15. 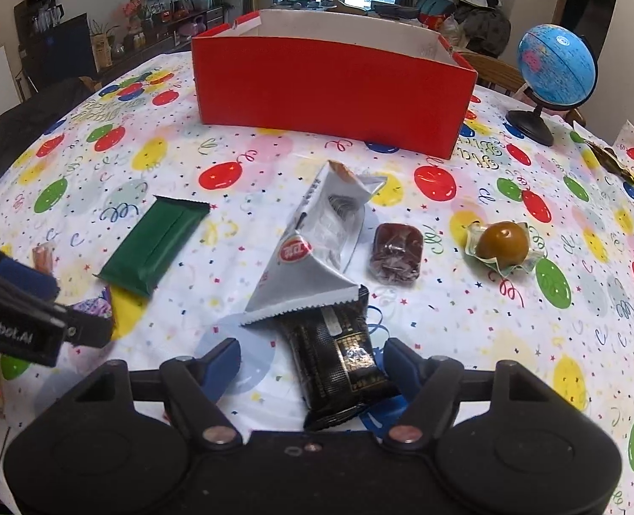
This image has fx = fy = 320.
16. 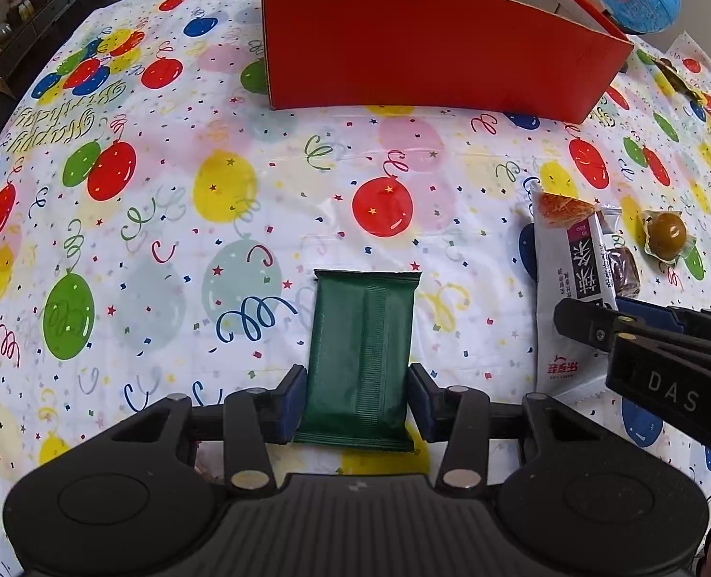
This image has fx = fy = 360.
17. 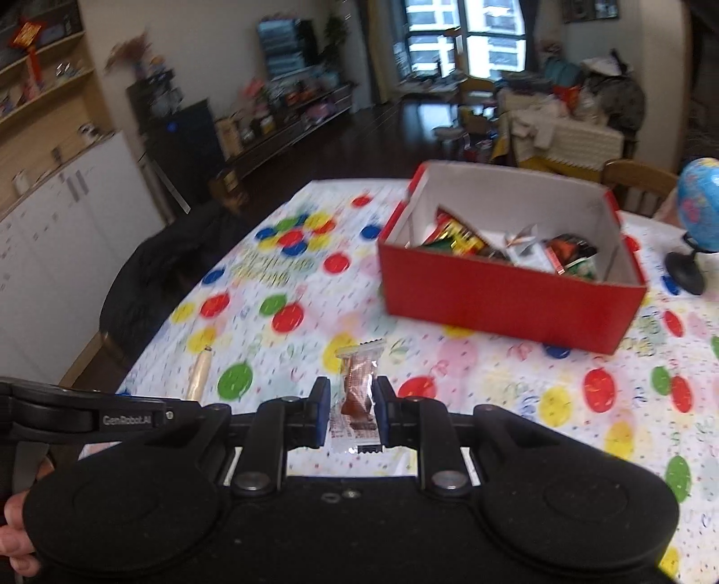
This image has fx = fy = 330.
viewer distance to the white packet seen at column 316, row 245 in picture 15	16.3 centimeters.
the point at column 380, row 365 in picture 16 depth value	15.9 centimeters.
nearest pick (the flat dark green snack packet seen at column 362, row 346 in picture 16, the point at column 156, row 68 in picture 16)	The flat dark green snack packet seen at column 362, row 346 in picture 16.
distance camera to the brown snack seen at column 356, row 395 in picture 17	13.5 centimeters.
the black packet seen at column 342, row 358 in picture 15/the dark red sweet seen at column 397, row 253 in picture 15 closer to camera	The black packet.
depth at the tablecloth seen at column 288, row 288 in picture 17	45.4 centimeters.
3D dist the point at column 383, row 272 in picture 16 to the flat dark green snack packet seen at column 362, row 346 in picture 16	4.1 centimeters.
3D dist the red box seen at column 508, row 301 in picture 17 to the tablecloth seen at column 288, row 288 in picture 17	28.5 centimeters.
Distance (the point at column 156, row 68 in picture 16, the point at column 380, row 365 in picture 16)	31.1 centimeters.
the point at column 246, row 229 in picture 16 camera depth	19.2 centimeters.
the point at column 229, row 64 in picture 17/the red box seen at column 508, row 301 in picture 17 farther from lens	The point at column 229, row 64 in picture 17.
